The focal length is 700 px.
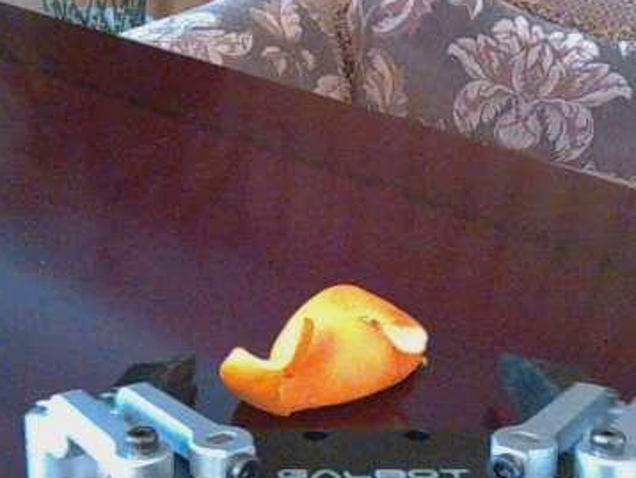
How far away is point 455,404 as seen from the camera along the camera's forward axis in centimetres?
21.7

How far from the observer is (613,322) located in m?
0.25

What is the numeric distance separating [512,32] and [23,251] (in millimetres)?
1133

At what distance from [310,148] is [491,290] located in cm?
12.8

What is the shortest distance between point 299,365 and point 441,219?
0.12 m

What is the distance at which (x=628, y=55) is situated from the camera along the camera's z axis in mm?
1181

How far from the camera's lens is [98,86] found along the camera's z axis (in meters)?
0.40

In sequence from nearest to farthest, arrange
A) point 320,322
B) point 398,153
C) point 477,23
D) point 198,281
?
point 320,322 → point 198,281 → point 398,153 → point 477,23

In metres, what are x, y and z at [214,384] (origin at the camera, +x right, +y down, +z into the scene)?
(-0.032, 0.045, 0.219)

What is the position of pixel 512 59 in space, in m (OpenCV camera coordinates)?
(0.347, -0.320, 1.226)

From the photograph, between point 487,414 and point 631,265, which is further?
point 631,265

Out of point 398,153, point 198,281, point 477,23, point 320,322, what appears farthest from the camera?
point 477,23

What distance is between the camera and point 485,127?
1246 mm

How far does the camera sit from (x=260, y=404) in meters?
0.21

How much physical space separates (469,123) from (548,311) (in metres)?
1.04

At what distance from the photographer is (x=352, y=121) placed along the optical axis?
1.231ft

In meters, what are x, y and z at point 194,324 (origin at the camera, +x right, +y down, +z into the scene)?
(-0.042, 0.029, 0.240)

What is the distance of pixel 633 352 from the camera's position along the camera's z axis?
23.8 centimetres

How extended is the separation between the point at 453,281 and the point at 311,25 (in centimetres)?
111.4

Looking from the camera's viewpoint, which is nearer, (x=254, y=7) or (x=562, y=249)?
(x=562, y=249)

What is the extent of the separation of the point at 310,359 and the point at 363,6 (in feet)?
3.97

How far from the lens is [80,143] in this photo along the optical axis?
34.3cm

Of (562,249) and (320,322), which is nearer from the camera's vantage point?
(320,322)
